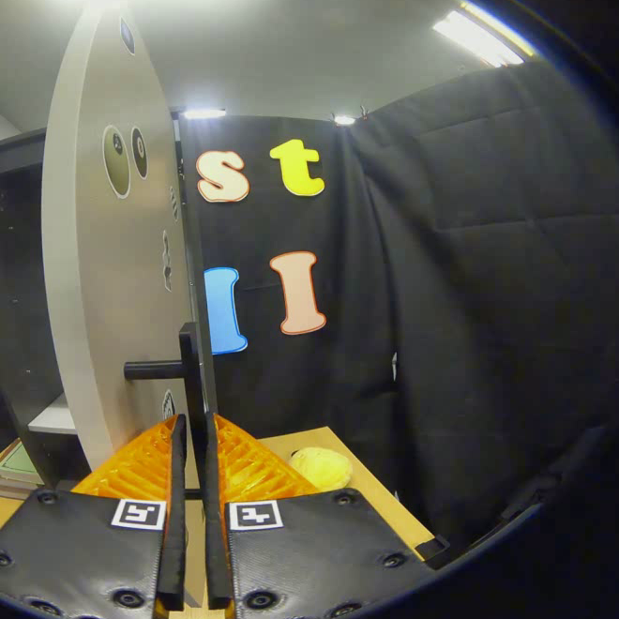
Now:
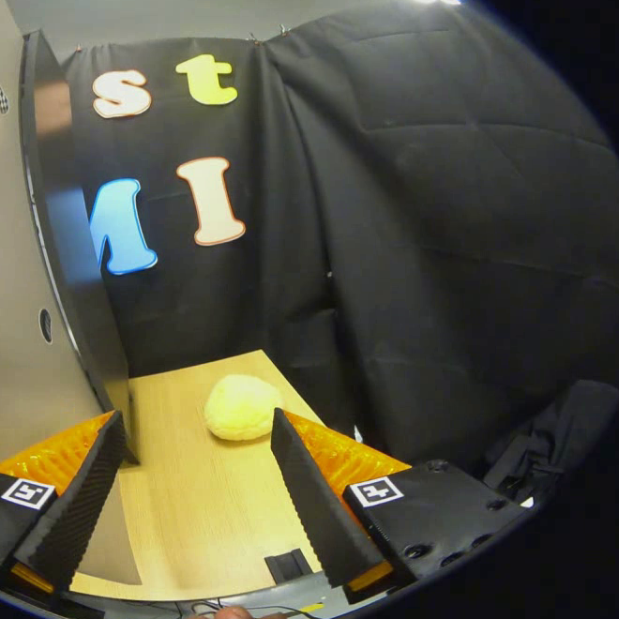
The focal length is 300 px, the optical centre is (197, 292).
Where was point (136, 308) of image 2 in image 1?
[228, 384]
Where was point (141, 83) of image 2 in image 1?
[239, 167]
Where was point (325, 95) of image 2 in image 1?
[402, 191]
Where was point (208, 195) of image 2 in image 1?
[296, 288]
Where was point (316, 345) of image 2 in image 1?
[375, 423]
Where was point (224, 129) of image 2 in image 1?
[312, 222]
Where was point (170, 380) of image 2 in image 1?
hidden
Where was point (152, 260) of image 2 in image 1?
[243, 344]
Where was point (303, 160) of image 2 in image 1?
[380, 255]
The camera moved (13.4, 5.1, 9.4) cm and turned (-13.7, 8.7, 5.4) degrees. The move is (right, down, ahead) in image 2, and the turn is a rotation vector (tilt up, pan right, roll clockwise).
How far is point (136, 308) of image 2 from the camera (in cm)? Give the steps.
In image 1: (228, 384)
Lens distortion: too large to triangulate
Depth by eye ≈ 84.1 cm
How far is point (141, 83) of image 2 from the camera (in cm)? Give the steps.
In image 1: (239, 167)
Lens distortion: too large to triangulate
Depth by eye ≈ 73.3 cm
